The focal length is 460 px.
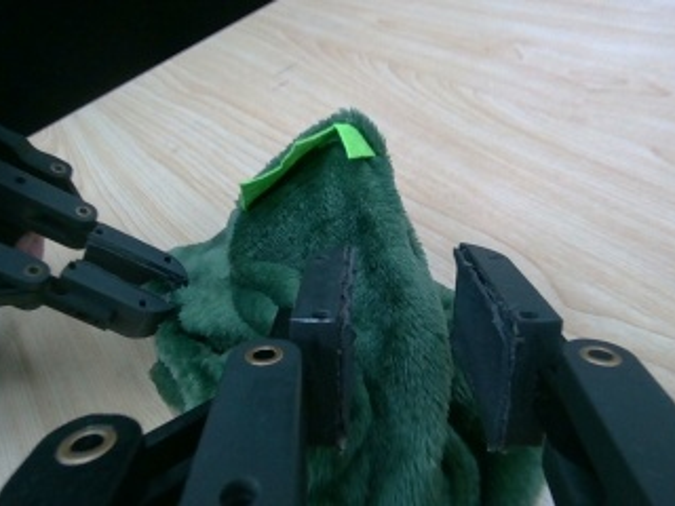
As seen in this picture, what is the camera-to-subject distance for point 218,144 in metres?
0.343

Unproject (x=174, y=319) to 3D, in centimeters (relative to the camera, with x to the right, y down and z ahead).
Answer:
(-6.8, 2.8, 19.6)

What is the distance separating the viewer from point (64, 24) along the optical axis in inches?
20.62

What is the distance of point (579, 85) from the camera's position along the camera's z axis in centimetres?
27.9

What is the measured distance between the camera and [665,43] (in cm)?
28.4

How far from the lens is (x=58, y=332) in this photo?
25.7 cm

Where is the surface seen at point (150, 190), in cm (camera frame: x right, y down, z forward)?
(-12.9, -4.3, 32.5)

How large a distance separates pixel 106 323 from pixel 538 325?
0.162 metres

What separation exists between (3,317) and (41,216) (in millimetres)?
128

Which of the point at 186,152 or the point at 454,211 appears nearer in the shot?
the point at 454,211

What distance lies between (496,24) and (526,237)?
0.752ft

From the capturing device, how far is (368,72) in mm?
357

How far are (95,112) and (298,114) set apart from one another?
0.220 metres

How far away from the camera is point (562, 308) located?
0.184 meters

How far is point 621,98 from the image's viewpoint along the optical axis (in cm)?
26.1

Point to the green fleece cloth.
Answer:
[359,275]

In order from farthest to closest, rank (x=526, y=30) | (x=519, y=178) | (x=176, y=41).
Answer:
(x=176, y=41)
(x=526, y=30)
(x=519, y=178)

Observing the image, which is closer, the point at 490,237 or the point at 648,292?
the point at 648,292
